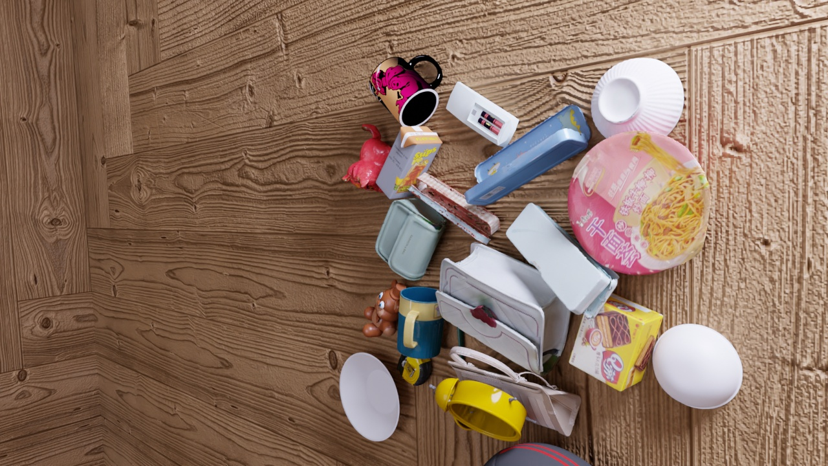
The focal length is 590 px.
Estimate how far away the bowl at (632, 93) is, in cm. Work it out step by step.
Endpoints: (591, 97), (684, 97)
Physical size ≈ 12.0 cm
Apparent size = 684 - 591 = 93 px
Depth = focal length * physical size / apparent size = 590 * 12.0 / 93 = 76.1 cm
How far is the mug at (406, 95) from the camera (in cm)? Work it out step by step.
Endpoints: (369, 80), (441, 80)
Physical size ≈ 12.6 cm
Apparent size = 441 - 369 = 72 px
Depth = focal length * physical size / apparent size = 590 * 12.6 / 72 = 103.2 cm
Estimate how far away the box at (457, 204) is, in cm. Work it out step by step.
Endpoints: (417, 177), (493, 233)
Physical size ≈ 15.9 cm
Apparent size = sqrt((493 - 417)^2 + (233 - 177)^2) = 94 px
Depth = focal length * physical size / apparent size = 590 * 15.9 / 94 = 99.8 cm
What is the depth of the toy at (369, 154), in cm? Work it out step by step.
Endpoints: (377, 129), (356, 187)
Physical size ≈ 11.4 cm
Apparent size = sqrt((377 - 356)^2 + (187 - 129)^2) = 62 px
Depth = focal length * physical size / apparent size = 590 * 11.4 / 62 = 108.5 cm
